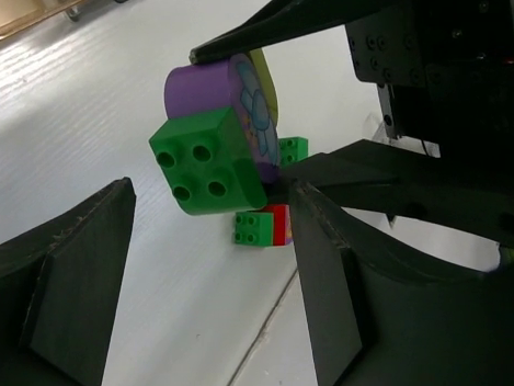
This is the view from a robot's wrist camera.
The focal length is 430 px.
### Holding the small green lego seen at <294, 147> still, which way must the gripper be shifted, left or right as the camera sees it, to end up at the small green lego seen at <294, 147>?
Right

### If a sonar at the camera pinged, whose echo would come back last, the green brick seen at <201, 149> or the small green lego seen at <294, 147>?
The small green lego

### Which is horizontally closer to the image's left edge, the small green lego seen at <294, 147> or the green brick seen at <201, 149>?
The green brick

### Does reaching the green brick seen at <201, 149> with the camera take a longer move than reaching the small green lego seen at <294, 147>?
No

